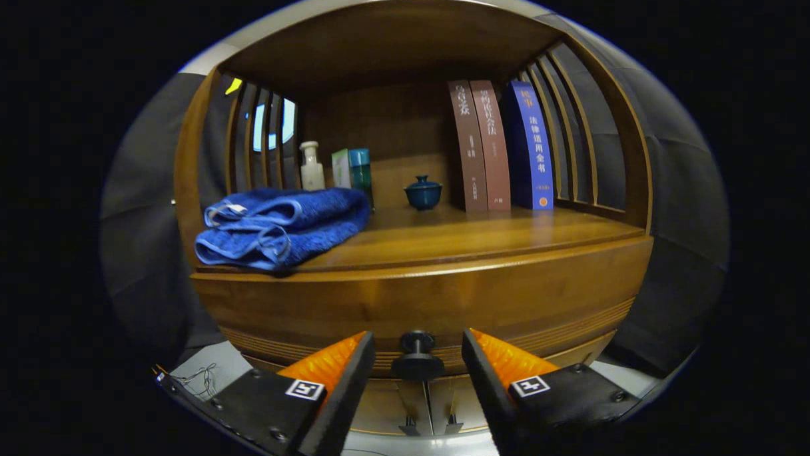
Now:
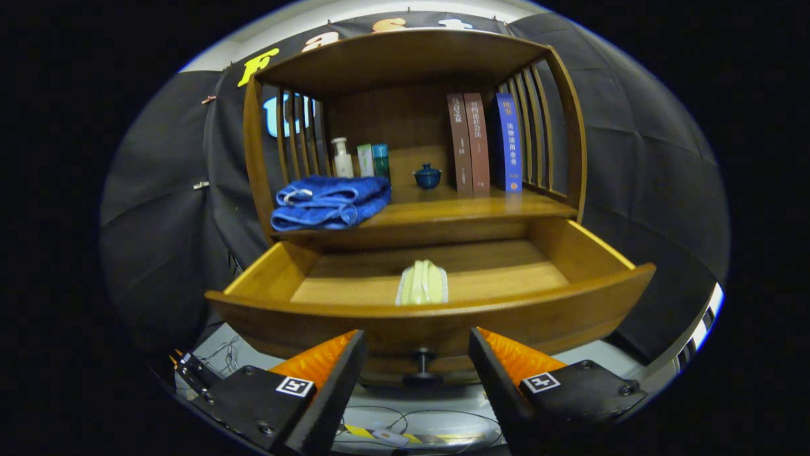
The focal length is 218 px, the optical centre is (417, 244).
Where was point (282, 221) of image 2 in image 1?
[208, 249]
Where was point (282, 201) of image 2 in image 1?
[208, 220]
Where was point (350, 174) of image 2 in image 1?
[317, 188]
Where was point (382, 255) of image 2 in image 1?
hidden
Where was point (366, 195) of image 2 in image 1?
[318, 213]
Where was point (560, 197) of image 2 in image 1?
[613, 213]
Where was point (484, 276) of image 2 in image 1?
hidden
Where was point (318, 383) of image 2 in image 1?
on the gripper
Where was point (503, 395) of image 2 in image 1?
on the gripper
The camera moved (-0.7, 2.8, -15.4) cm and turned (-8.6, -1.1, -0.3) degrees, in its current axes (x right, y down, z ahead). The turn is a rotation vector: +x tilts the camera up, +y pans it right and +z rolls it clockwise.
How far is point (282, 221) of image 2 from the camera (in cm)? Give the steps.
Same point in image 1: (208, 249)
Lens distortion: too large to triangulate
Estimated depth ≈ 32.0 cm
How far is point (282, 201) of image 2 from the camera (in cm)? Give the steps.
Same point in image 1: (208, 220)
Lens distortion: too large to triangulate
Estimated depth ≈ 31.6 cm
